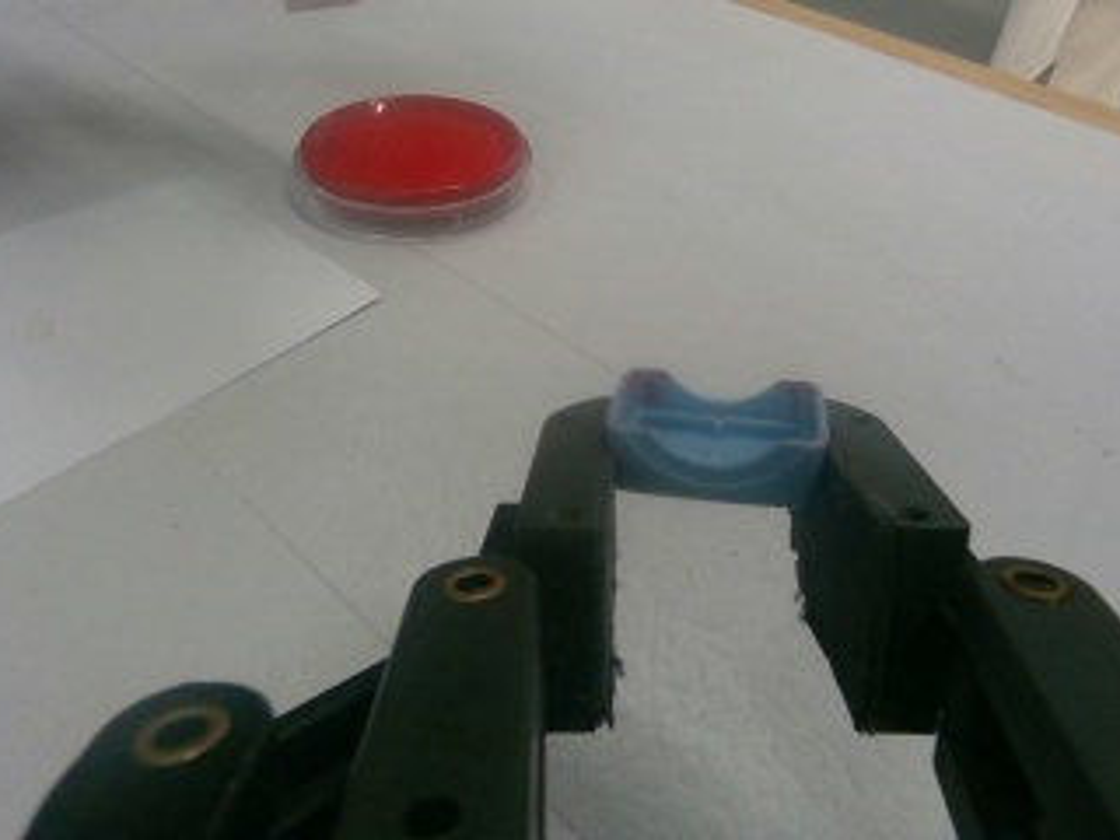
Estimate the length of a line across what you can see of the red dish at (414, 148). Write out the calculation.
Real span ~ 7.5 cm
Opposite edges: (299, 150), (523, 150)
Span in the image = 523 - 299 = 224 px
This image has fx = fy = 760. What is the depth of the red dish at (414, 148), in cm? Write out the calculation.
Distance = focal length * real span / span in the image = 760 * 7.5 / 224 = 25.4 cm
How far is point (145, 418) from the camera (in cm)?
18.5
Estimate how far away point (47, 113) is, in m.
0.286
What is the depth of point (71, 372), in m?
0.194
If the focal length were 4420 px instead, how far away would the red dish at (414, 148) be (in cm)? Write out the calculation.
Distance = focal length * real span / span in the image = 4420 * 7.5 / 224 = 148.0 cm
